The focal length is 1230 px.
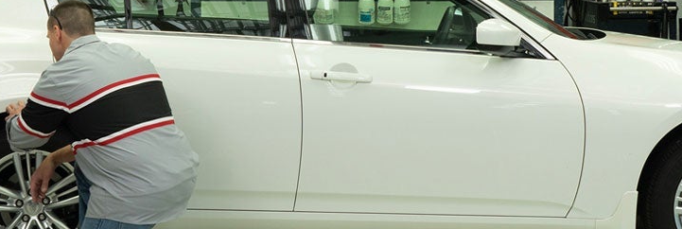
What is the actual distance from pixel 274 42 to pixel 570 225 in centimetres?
130

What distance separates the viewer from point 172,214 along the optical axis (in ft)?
13.3

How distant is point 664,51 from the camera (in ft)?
15.4

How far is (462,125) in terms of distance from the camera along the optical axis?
177 inches

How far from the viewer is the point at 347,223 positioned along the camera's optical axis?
4.58m

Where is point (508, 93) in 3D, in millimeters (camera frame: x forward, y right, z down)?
(4501, 610, -78)

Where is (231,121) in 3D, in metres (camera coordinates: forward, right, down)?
(4.47, -0.40, 0.03)

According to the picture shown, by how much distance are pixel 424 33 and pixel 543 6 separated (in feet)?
15.0

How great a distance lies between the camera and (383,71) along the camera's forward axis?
14.7 feet

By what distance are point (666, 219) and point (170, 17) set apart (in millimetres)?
2000

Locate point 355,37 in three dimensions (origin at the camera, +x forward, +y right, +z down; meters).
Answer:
(4.56, 0.05, -0.29)

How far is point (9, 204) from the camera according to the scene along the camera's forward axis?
4.56m

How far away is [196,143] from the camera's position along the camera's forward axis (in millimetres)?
4490

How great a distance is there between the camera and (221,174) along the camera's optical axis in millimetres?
4515

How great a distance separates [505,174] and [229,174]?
1.02 meters

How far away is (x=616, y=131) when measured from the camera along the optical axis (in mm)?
4540

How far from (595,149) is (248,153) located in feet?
4.19

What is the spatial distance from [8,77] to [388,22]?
4.65 feet
